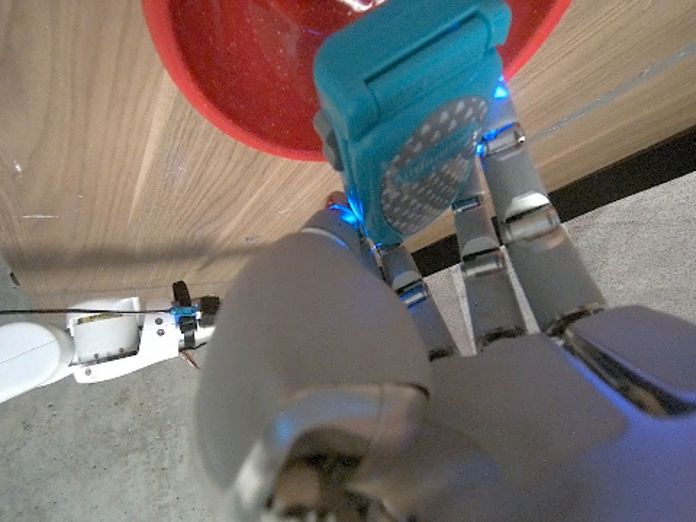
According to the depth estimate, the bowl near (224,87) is 15 centimeters from the camera.
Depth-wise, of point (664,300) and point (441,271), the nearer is point (664,300).
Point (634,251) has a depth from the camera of 46 centimeters.
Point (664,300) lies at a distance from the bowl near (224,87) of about 58 centimeters.
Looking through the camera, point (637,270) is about 45 centimeters away.
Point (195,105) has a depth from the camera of 14 centimeters.
